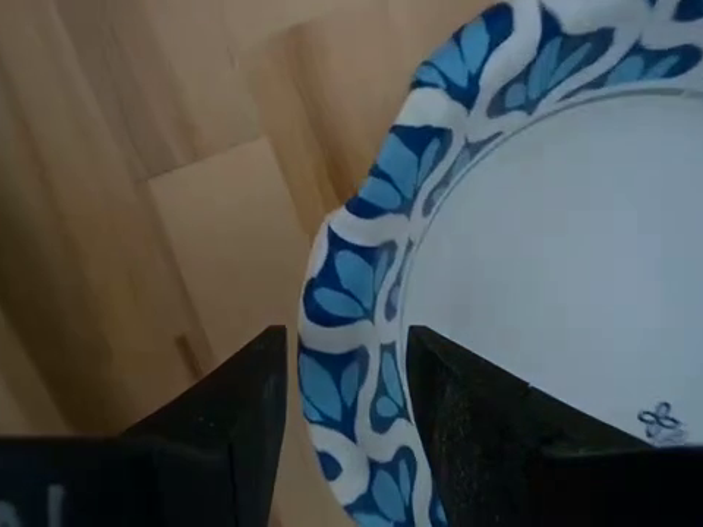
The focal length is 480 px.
Quick sanity check: is the blue-and-white plate located at 551,229 closer than 3.3 centimeters to the end effector tips?
nope

